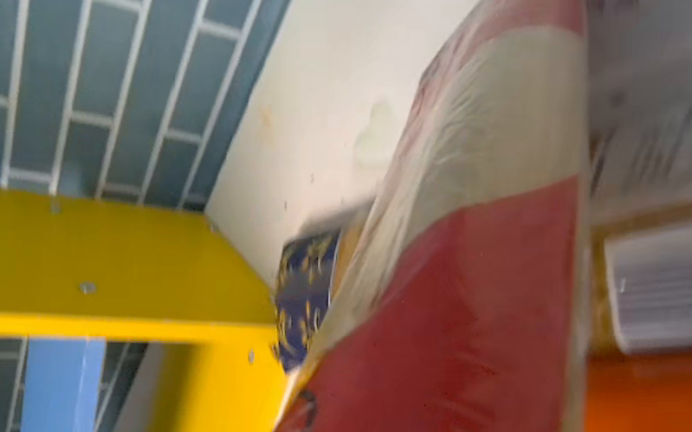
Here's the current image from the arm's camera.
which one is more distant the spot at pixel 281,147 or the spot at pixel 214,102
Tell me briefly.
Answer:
The spot at pixel 214,102 is farther.
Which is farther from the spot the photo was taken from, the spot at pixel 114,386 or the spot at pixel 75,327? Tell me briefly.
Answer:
Farther: the spot at pixel 114,386
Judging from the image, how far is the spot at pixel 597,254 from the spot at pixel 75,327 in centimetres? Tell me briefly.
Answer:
That's roughly 24.9 cm.
